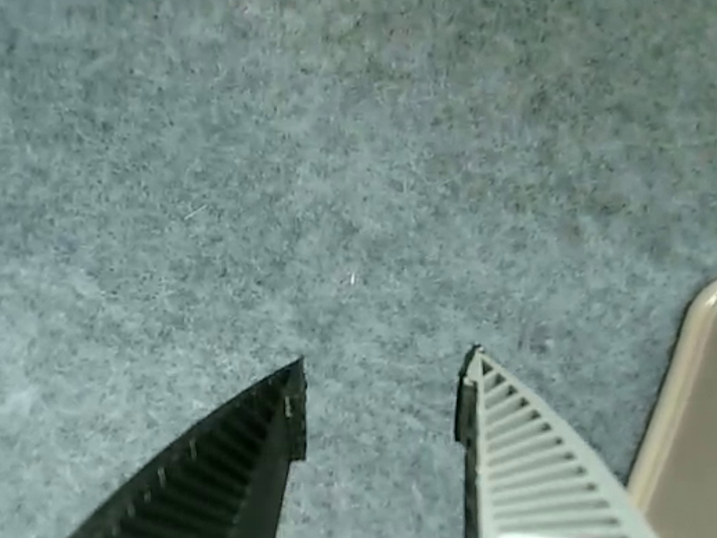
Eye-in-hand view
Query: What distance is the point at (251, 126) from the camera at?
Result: 15.9 centimetres.
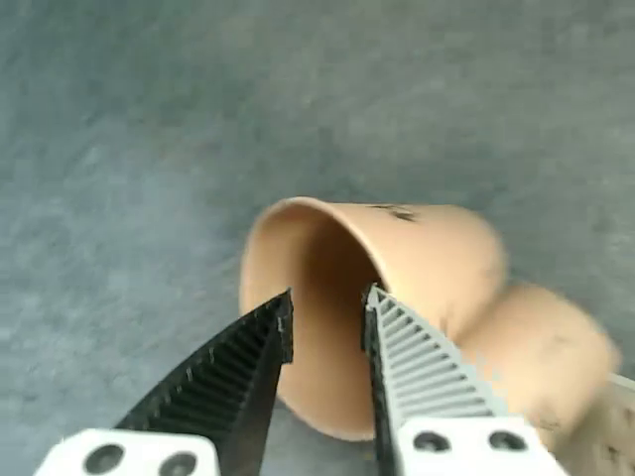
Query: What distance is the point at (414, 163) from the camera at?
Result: 22.0 centimetres.
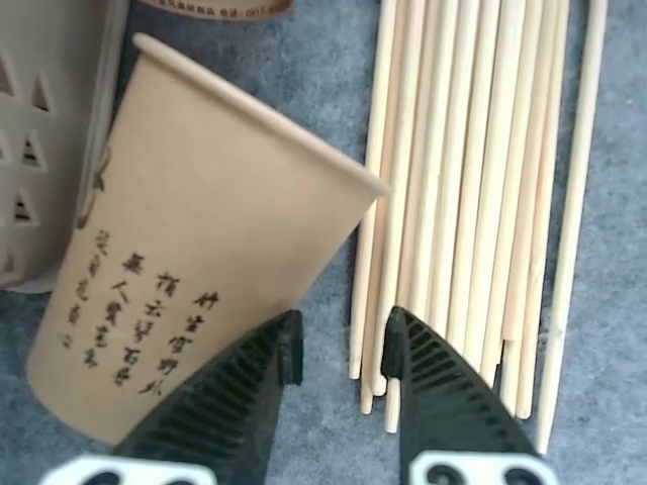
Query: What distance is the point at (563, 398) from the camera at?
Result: 17.0 centimetres.
